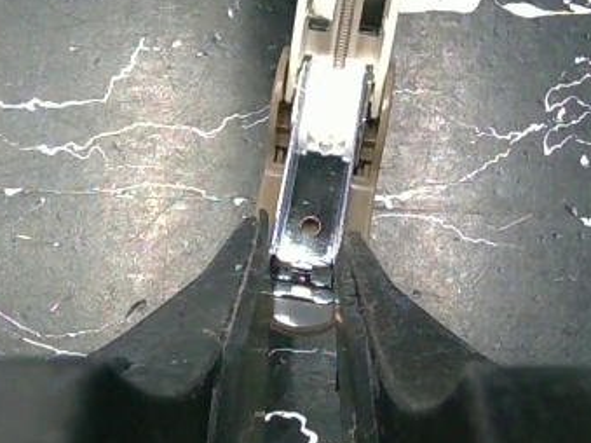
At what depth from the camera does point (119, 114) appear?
0.186m

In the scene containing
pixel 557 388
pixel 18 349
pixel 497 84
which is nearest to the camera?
pixel 557 388

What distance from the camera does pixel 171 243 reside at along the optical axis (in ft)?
0.601

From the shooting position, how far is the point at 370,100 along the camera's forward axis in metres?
0.151

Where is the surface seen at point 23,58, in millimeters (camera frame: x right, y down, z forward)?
(-74, -45, 185)

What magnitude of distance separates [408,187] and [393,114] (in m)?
0.021

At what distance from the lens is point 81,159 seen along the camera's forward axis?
0.184m

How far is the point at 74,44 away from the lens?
187 millimetres

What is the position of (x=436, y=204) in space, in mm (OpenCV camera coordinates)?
(40, -5, 191)

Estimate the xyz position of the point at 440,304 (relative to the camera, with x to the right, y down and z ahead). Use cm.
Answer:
(3.9, 2.2, 18.8)

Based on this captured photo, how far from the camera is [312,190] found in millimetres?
148

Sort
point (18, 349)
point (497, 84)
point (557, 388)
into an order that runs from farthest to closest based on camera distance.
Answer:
1. point (497, 84)
2. point (18, 349)
3. point (557, 388)

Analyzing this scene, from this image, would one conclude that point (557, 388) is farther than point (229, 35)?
No

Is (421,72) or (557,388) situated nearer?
(557,388)

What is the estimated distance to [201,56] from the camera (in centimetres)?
19.0

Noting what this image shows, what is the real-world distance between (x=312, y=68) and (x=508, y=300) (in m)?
0.088

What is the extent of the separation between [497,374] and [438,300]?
157 mm

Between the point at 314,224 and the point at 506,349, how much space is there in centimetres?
7.5

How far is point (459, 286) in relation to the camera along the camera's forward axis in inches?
7.44

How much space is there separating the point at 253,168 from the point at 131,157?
0.033 meters

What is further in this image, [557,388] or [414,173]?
[414,173]

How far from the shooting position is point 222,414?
6.0 cm

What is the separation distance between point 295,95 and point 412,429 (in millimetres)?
113
